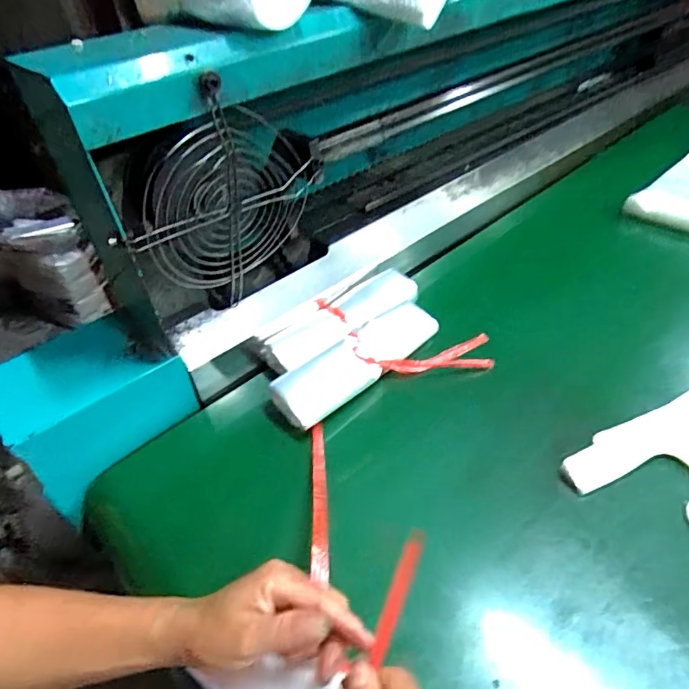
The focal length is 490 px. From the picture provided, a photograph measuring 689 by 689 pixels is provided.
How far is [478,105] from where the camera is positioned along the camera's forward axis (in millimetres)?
644

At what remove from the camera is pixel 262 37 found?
394 mm

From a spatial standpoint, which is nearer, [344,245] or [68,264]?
[344,245]

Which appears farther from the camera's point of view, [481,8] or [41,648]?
[481,8]

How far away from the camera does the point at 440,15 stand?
0.487 m

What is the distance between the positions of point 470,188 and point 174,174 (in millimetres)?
466

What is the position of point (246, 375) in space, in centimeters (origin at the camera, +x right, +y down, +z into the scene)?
(-11.8, 3.8, 58.8)

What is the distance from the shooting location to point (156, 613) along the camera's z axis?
13.10 inches

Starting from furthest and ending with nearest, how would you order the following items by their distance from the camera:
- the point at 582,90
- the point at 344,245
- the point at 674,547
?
the point at 582,90 > the point at 344,245 > the point at 674,547

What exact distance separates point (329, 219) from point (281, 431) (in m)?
0.298

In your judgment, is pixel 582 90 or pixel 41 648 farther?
pixel 582 90

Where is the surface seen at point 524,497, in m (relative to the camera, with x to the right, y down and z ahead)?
(0.159, 0.135, 0.431)

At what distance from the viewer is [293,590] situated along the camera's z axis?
1.038 ft

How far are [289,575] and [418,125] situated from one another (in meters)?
0.511

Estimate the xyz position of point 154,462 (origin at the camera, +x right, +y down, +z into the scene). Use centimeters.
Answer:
(-20.4, 12.7, 52.6)

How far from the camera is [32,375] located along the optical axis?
0.492 m

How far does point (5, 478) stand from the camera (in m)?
1.179

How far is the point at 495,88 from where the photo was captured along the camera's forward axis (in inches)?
25.87

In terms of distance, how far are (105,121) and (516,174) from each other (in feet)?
2.023

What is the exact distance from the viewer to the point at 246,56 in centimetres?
39.2

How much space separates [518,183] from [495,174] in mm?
56

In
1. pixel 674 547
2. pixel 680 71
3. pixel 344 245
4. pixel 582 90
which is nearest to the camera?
pixel 674 547

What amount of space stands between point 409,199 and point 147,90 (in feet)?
1.341
